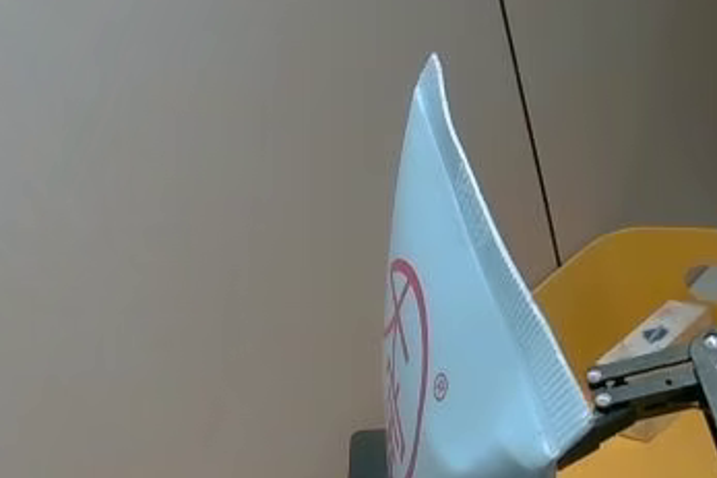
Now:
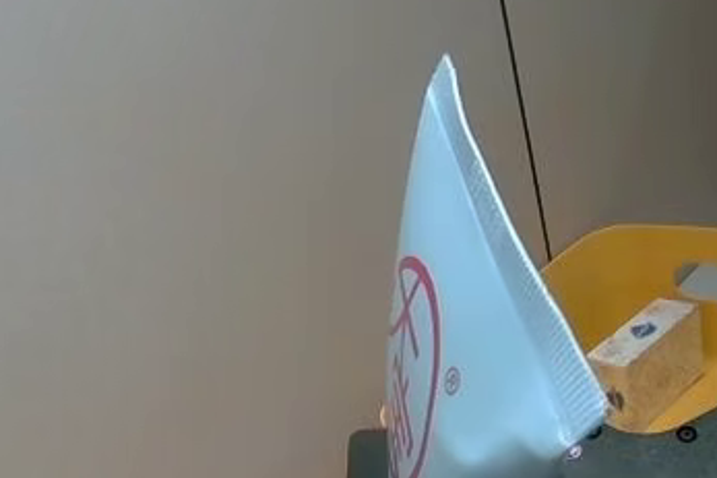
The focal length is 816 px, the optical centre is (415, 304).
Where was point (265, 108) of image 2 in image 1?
[268, 129]
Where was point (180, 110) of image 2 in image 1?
[184, 135]
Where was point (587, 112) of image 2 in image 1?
[593, 117]
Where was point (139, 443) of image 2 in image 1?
[152, 464]
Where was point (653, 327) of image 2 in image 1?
[665, 331]
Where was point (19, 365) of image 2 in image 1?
[31, 392]
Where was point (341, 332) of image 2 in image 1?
[350, 346]
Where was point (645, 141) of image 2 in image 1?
[653, 143]
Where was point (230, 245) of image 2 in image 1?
[237, 265]
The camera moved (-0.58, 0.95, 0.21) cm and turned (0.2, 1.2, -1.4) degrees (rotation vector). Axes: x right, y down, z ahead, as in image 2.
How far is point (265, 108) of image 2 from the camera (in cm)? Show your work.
Same point in image 1: (268, 129)
Lens distortion: small
Corrected for the turn = (268, 129) rotated by (-0.2, -1.2, 1.4) degrees = (255, 128)
Shift in y = 128 − 108 = 20 px
Pixels from centre = 128 − 304 = -176 px
Depth = (focal length × move down − pixels from centre × move ahead) ÷ shift = (816 × 0.95 − (-176) × 0.21) ÷ 20 = (775.2 − (-36.96)) ÷ 20 = 812.16 ÷ 20 = 40.6 cm
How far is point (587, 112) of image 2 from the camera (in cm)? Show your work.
Same point in image 1: (593, 117)
Lens distortion: small
Corrected for the turn = (593, 117) rotated by (-0.2, -1.2, 1.4) degrees = (579, 125)
Shift in y = 125 − 112 = 13 px
Pixels from centre = 125 − 304 = -179 px
Depth = (focal length × move down − pixels from centre × move ahead) ÷ shift = (816 × 0.95 − (-179) × 0.21) ÷ 13 = (775.2 − (-37.59)) ÷ 13 = 812.79 ÷ 13 = 62.5 cm
